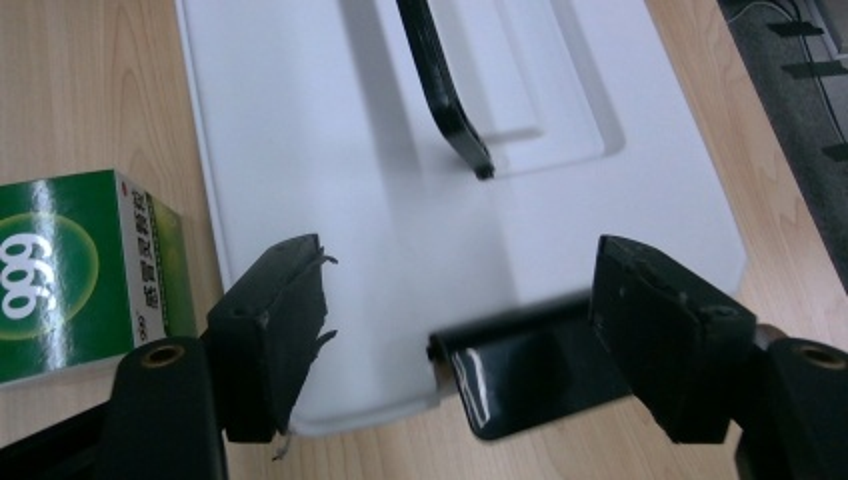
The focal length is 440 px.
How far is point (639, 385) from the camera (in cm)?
8.2
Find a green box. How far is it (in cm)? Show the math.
Location: (95, 293)
Opposite edges: (72, 177), (98, 359)
Apparent size = √((98 - 72)² + (359 - 177)²) = 184 px
Real size ≈ 8.2 cm
Depth = focal length · real size / apparent size = 440 · 8.2 / 184 = 19.6 cm
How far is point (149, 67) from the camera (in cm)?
29.1
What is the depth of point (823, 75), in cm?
120.8
